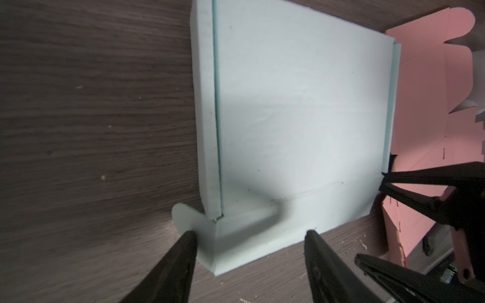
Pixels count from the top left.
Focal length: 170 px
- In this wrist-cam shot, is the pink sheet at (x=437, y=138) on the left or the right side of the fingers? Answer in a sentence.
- Pretty sure it's right.
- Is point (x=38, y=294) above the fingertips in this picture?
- No.
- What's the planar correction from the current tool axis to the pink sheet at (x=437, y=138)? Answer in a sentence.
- Move 30.7 cm right and 2.7 cm down.
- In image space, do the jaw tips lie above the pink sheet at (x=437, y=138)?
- No.
